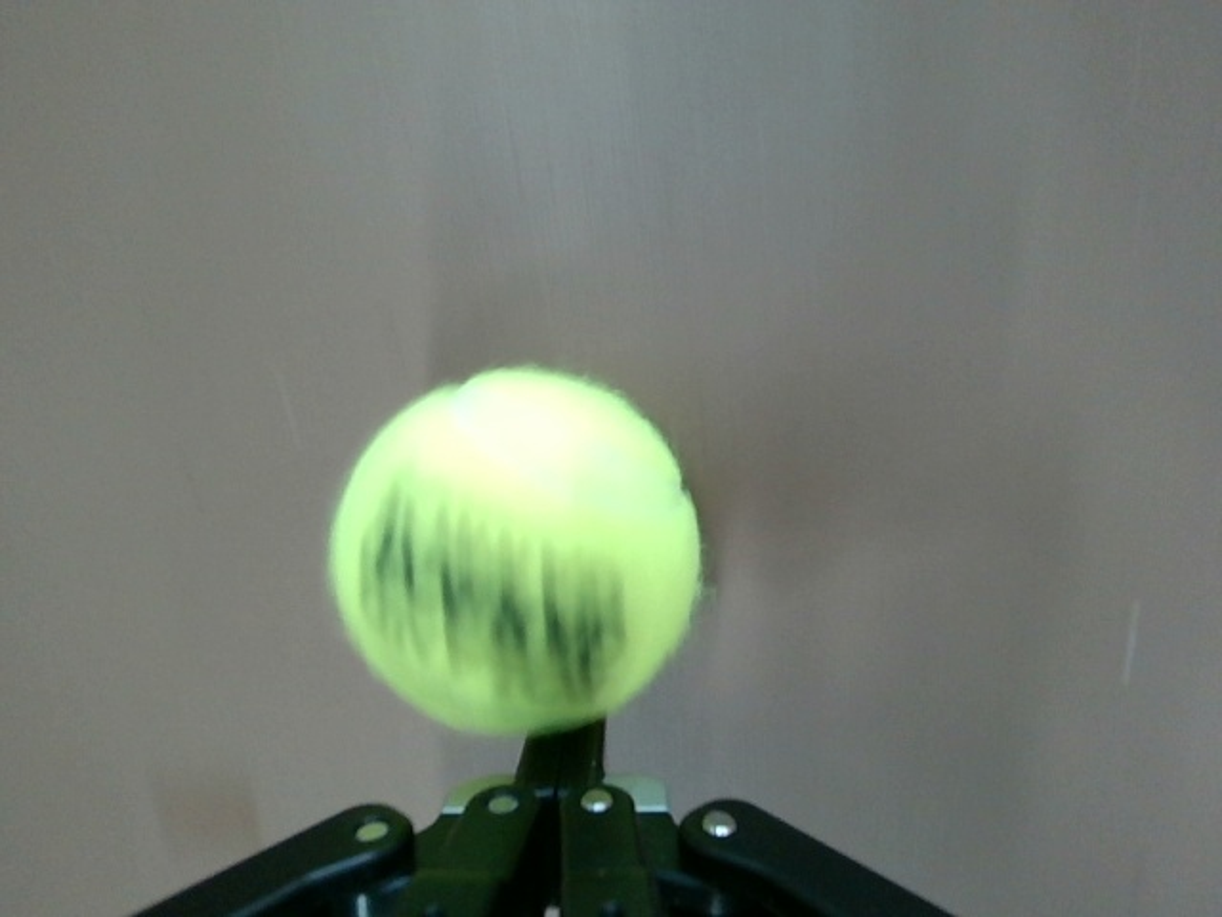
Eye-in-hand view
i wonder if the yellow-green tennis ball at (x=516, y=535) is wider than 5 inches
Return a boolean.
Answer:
false
